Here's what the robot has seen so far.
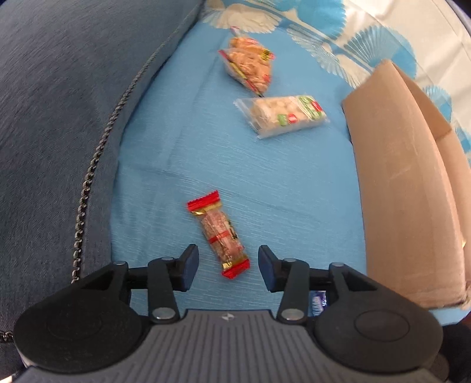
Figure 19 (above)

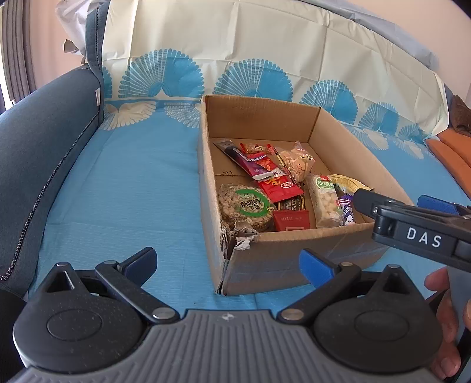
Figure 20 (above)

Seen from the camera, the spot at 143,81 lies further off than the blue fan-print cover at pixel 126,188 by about 18 cm.
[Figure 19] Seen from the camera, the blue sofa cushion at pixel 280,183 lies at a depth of 22 cm.
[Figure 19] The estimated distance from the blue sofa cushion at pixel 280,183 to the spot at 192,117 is 12 cm.
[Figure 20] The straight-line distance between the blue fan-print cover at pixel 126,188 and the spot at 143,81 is 38 cm.
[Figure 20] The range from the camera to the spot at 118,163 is 42 cm.
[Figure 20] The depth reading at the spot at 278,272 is 22 cm.
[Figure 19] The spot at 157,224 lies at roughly 17 cm from the camera.
